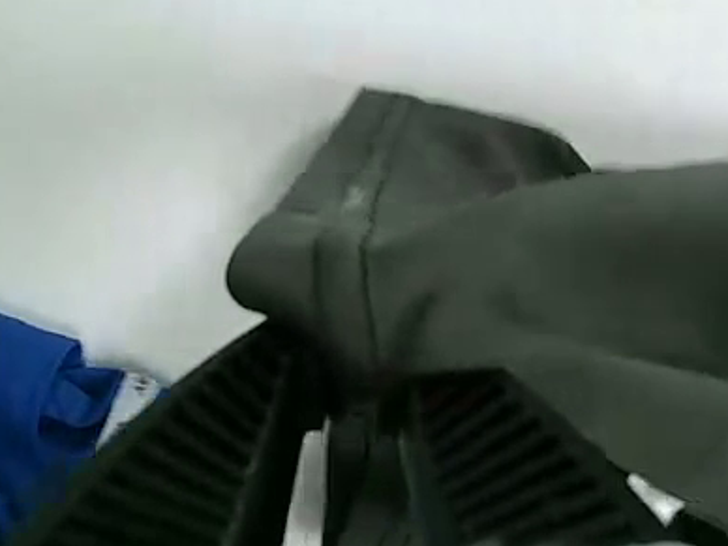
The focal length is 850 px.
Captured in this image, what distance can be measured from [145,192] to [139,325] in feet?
0.15

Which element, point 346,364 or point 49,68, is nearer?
point 346,364

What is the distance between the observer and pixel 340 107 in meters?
0.28

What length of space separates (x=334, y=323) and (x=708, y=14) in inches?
8.55

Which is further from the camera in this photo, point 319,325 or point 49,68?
point 49,68

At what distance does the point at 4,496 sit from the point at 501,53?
20.7 cm

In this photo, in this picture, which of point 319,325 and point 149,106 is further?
point 149,106

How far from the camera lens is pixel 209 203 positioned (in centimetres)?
28.5

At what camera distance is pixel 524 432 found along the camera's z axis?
10.2cm

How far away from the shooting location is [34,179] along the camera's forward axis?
0.29 m

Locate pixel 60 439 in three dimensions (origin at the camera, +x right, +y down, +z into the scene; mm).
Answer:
(-93, 51, 271)

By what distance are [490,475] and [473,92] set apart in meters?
0.20

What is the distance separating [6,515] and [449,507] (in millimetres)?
205

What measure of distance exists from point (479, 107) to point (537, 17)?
3.7 cm

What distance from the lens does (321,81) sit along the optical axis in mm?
285

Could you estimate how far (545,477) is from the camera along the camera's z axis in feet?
0.31

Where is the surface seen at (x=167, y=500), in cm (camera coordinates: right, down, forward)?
(-2.1, 2.4, 9.3)

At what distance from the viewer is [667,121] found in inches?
10.85

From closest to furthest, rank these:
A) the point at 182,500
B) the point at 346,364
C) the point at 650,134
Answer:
the point at 182,500 → the point at 346,364 → the point at 650,134

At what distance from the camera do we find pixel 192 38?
11.39 inches

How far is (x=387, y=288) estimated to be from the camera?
12.1 centimetres

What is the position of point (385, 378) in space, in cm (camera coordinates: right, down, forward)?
(0.3, 1.5, 12.1)

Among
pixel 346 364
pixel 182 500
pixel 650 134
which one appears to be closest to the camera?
pixel 182 500
